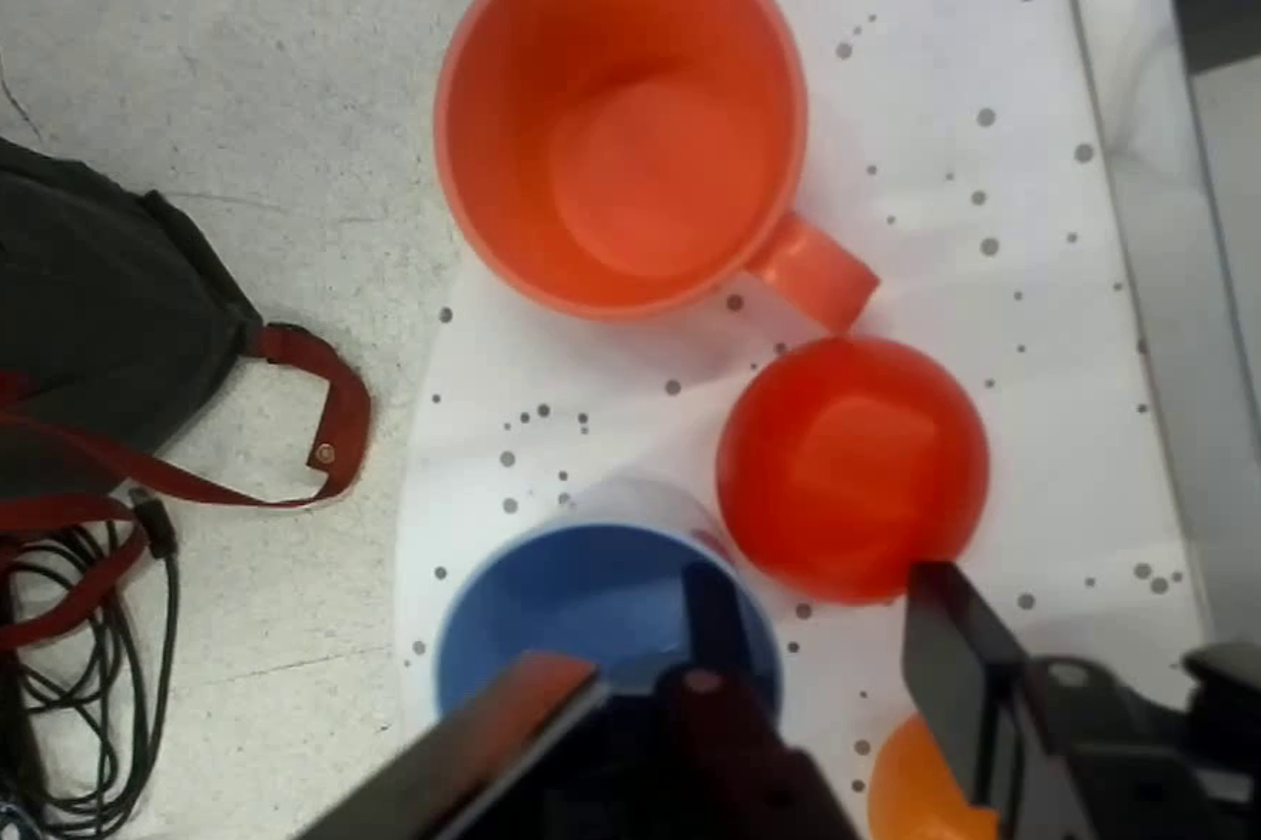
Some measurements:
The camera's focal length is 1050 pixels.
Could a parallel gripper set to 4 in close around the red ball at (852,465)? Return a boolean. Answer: true
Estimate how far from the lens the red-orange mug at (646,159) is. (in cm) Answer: I'd estimate 19.4 cm.
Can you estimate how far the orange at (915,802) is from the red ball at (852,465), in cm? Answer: Close to 5.9 cm.
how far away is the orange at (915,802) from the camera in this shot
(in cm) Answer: 17.7 cm or so.
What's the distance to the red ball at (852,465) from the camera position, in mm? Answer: About 166 mm.
